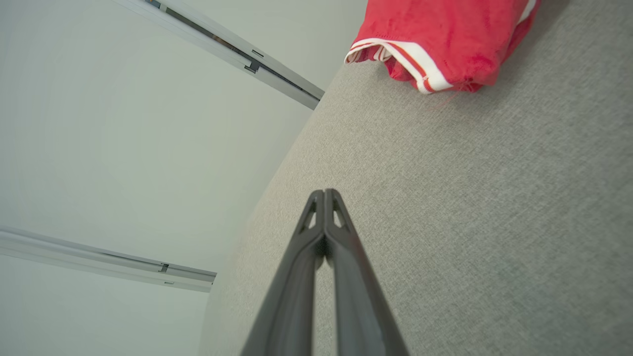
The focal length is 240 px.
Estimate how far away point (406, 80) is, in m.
0.225
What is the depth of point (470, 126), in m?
0.169
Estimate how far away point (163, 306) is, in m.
0.996
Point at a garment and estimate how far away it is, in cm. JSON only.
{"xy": [442, 41], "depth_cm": 16.5}
